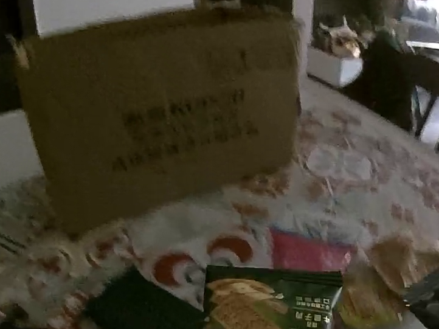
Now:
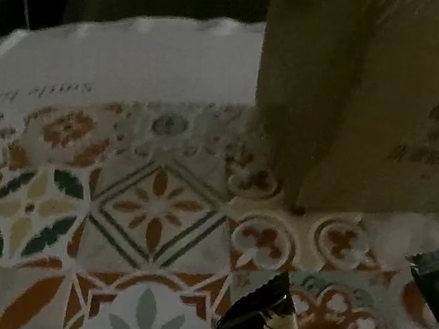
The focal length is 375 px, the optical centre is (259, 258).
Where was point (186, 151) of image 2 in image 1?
[3, 222]
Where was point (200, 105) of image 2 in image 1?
[12, 185]
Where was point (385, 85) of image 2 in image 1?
[74, 124]
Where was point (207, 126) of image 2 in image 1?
[16, 199]
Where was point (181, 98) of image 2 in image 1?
[1, 184]
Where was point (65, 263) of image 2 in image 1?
out of view
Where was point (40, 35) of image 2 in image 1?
out of view
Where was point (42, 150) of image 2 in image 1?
out of view
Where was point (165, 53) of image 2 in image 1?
out of view
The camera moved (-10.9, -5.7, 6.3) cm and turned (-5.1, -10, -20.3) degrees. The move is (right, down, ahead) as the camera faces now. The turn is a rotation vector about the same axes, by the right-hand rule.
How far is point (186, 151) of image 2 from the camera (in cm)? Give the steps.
In image 1: (3, 222)
Lens distortion: too large to triangulate
Estimated depth ≈ 26.8 cm
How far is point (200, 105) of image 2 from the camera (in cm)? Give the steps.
In image 1: (12, 185)
Lens distortion: too large to triangulate
Estimated depth ≈ 31.3 cm
